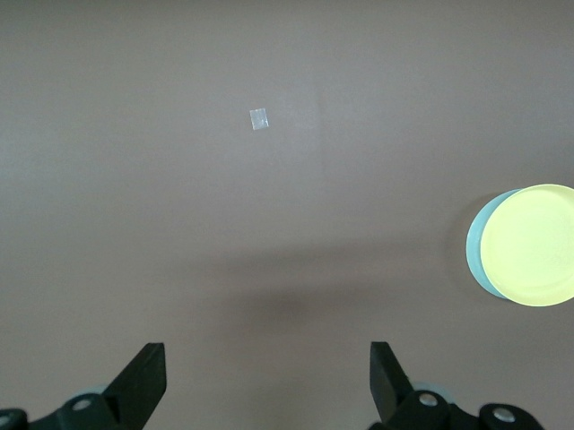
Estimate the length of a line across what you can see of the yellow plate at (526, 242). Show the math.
Actual size ≈ 18.0 cm
Edges: (527, 188), (527, 305)
Size in pixels = 305 - 188 = 117 px
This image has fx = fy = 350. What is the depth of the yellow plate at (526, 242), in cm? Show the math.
Distance from the camera = focal length · actual size / size in pixels = 350 · 18.0 / 117 = 53.8 cm
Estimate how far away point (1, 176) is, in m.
0.559
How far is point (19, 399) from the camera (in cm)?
61.2
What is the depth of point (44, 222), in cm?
56.7
